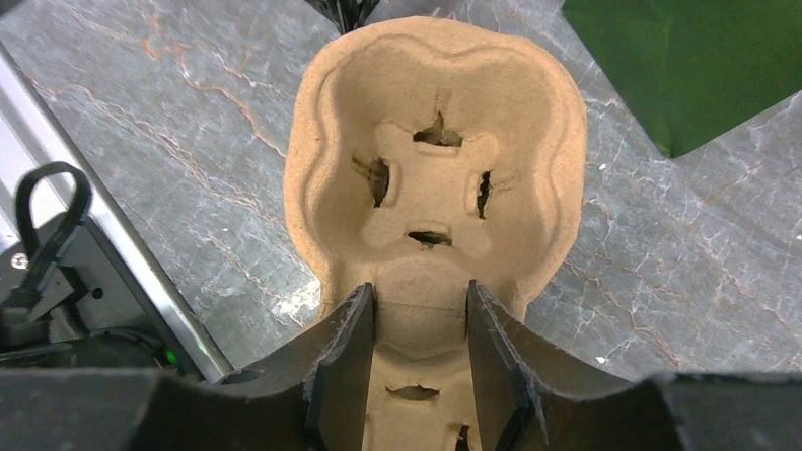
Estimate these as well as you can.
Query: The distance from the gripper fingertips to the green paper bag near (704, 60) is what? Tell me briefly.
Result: The green paper bag is 16.1 cm away.
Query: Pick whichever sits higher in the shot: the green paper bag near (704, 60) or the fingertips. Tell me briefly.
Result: In the shot, the green paper bag near (704, 60) appears higher than the fingertips.
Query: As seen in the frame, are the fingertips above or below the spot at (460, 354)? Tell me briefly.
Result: In the frame, the fingertips are above the spot at (460, 354).
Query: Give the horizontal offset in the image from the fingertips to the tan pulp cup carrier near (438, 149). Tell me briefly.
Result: Roughly 0.7 cm to the right.
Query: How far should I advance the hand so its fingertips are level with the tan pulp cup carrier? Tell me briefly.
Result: I'd say 7.9 cm.
